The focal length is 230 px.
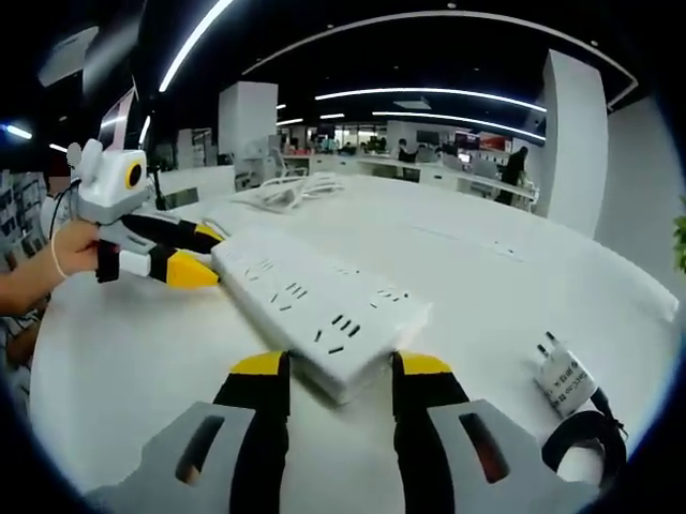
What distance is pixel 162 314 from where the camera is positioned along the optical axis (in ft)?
0.545

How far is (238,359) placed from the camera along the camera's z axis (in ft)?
0.448

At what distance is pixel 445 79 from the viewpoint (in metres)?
3.015

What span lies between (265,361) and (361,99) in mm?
5816

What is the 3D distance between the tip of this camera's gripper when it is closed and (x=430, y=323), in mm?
69

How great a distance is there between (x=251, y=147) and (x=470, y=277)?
4.780 meters

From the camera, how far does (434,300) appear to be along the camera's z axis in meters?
0.190

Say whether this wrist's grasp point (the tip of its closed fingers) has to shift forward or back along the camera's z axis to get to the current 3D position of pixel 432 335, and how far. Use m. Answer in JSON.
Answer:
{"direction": "forward", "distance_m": 0.024}

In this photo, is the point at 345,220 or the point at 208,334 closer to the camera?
the point at 208,334

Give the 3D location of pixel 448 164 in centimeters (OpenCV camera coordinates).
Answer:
(179.8, -157.2, 328.1)

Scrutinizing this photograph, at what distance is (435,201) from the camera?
1.899 ft

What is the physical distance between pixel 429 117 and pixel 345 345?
5.832m

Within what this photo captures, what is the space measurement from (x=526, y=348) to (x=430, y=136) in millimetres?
5416

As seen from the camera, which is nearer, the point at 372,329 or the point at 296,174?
the point at 372,329

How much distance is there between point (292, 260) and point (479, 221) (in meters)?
0.436

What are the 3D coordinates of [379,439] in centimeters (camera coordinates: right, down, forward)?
(2.0, 9.3, 8.7)

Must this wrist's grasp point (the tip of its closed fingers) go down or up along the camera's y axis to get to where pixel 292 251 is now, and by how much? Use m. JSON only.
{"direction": "up", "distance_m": 0.062}

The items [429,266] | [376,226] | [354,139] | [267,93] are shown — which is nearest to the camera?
[429,266]

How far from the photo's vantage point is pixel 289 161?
3281 millimetres

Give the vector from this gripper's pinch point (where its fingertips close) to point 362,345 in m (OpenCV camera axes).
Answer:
(0.000, -0.008, -0.010)

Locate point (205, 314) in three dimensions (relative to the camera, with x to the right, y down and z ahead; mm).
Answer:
(-125, 52, 178)

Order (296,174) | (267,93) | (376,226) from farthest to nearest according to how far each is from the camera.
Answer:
(267,93)
(296,174)
(376,226)

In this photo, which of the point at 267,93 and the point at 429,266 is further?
the point at 267,93

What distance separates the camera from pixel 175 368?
4.59 inches

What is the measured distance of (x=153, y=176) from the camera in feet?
3.675

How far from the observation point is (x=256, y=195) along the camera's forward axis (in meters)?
0.502

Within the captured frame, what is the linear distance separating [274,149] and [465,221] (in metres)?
3.583
